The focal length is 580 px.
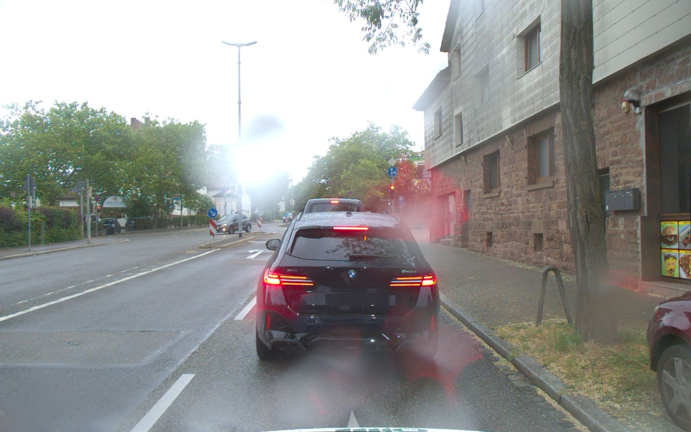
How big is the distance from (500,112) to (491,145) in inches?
70.1

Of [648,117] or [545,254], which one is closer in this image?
[648,117]

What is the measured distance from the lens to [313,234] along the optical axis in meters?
5.45

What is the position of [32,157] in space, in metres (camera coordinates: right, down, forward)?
(-27.88, -4.56, 50.79)

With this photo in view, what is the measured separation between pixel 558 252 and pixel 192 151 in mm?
50686

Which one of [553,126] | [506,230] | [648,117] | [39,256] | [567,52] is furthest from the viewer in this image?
[39,256]

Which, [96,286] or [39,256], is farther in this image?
[39,256]

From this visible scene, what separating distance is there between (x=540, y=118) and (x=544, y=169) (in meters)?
1.40

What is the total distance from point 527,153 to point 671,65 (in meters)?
6.06

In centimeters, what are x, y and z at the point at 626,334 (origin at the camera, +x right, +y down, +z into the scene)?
(273, 115, 576)

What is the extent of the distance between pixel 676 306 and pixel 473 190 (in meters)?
16.5

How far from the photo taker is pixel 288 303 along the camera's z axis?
5279mm

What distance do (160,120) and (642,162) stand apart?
5181 centimetres

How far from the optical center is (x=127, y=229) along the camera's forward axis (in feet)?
185

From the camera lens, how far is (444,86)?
76.1ft

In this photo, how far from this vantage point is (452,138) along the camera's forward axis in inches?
878

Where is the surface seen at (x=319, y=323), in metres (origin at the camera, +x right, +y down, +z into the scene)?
(-0.28, 0.95, 5.26)

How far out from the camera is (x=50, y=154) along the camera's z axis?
51882 mm

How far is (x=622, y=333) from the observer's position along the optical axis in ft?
18.8

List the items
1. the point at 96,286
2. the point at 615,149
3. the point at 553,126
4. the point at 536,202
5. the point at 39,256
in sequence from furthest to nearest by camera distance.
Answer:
the point at 39,256 > the point at 536,202 > the point at 553,126 > the point at 96,286 > the point at 615,149

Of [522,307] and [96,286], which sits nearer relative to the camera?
[522,307]

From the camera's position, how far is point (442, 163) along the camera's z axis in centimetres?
2488

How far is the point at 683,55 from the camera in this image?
8.85 m
